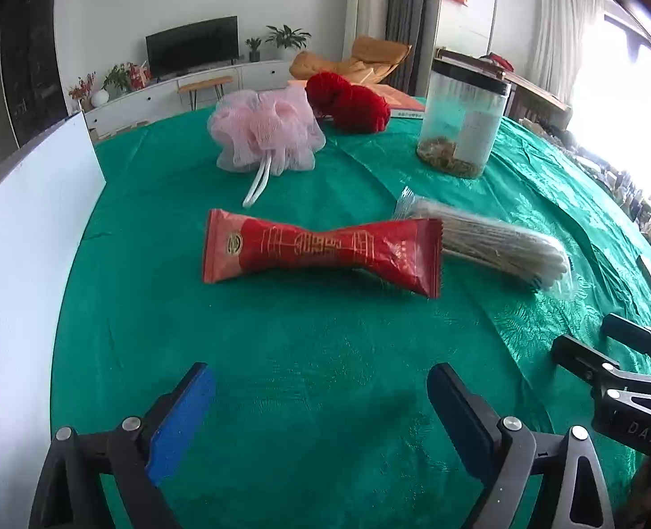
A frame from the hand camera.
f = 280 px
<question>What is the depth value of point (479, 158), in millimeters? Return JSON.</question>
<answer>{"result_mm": 237}</answer>
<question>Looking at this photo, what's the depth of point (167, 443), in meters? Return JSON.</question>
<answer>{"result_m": 0.060}</answer>
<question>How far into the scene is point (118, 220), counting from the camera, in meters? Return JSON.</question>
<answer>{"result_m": 0.187}</answer>
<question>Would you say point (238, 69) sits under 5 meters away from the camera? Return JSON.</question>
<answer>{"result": true}</answer>
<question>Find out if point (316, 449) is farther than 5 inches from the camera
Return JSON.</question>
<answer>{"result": false}</answer>
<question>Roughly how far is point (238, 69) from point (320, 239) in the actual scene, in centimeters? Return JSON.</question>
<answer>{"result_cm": 269.2}</answer>
